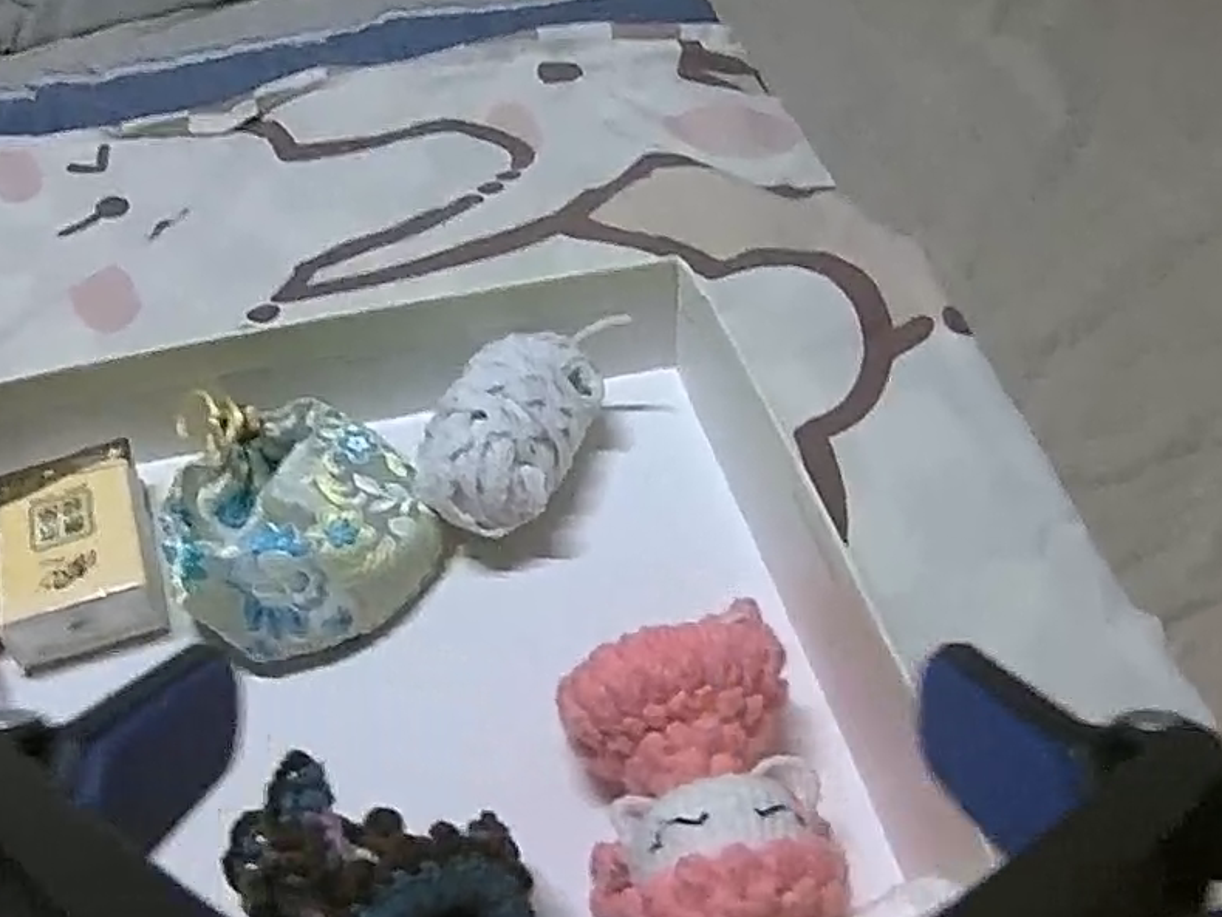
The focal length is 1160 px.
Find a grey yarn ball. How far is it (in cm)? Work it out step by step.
Pixel: (511, 430)
Opposite edges: (452, 384), (580, 451)
Size in the image = sqrt((580 - 452)**2 + (451 - 384)**2) = 144 px
Actual size ~ 4.7 cm
Distance = focal length * actual size / size in the image = 1160 * 4.7 / 144 = 37.9 cm
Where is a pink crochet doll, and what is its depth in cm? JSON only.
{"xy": [704, 784], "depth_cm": 26.4}
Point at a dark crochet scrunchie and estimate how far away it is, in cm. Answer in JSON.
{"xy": [385, 889], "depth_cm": 22.4}
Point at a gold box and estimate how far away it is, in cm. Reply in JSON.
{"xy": [75, 555], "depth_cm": 34.3}
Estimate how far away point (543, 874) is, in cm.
29.2
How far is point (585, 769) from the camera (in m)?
0.317
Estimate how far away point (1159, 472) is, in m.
0.416
